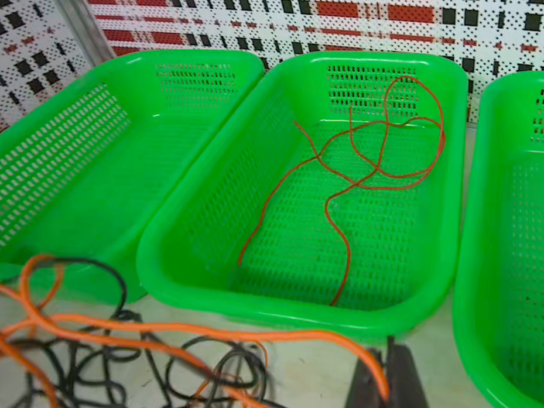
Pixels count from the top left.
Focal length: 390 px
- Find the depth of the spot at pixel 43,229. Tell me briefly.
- Maybe 23.0 in.
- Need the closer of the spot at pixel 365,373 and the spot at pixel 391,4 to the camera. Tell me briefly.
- Should be the spot at pixel 365,373.
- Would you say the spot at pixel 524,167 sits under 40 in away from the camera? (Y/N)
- Y
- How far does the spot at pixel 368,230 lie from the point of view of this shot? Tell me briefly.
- 17.0 in, roughly.
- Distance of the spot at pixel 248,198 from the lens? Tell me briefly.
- About 19.0 in from the camera.
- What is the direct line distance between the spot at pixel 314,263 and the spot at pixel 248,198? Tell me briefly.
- 4.4 in
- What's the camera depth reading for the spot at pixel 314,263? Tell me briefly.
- I'd say 16.8 in.
